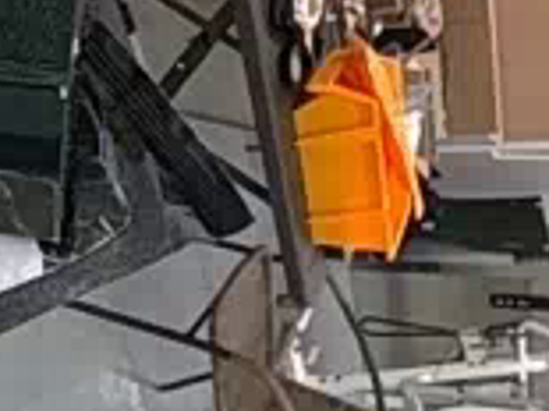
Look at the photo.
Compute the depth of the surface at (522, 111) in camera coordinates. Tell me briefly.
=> Approximately 355 centimetres.
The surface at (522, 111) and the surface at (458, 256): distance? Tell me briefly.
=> Straight line: 157 centimetres.
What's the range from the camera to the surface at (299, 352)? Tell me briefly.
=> Estimated at 348 centimetres.
